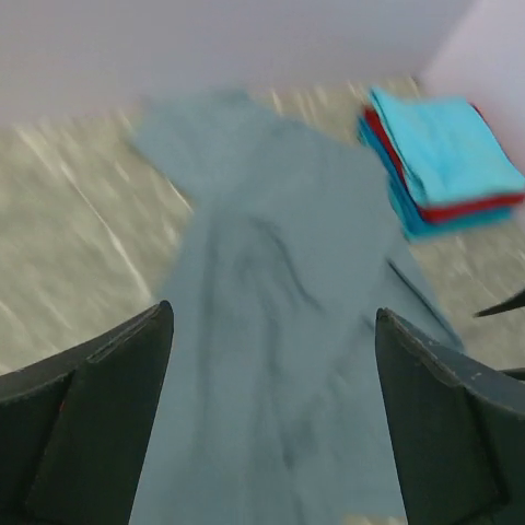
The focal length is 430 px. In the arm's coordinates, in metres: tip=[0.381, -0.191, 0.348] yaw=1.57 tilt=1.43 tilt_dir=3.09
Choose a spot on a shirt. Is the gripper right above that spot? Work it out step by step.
Shirt: pixel (269, 252)
Going straight down, the gripper lands at: (172, 445)
Offset right in the picture ≈ 0.086 m
Offset up in the picture ≈ 0.235 m
Picture right, in the arm's axes = (cos(yaw), sin(yaw)) = (cos(1.57), sin(1.57)) = (0.001, 1.000)
Picture up, in the arm's axes = (-sin(yaw), cos(yaw)) = (-1.000, 0.001)
Move = offset right × picture right + offset up × picture up = 0.086 × (0.001, 1.000) + 0.235 × (-1.000, 0.001) = (-0.235, 0.086) m
Target = tip + move = (0.381, -0.191) + (-0.235, 0.086) = (0.146, -0.105) m
Length of the move = √((-0.235)² + 0.086²) = 0.250 m
Lined up (within 0.02 m)? 0.250 ≥ 0.02, so no
